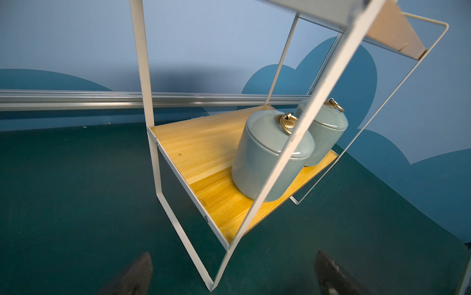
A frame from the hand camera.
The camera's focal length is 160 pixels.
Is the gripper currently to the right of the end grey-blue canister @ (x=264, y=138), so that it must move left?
No.
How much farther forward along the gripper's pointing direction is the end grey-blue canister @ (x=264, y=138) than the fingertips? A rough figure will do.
Approximately 0.08 metres.
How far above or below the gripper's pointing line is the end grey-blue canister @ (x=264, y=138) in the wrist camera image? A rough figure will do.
Up by 0.03 metres.
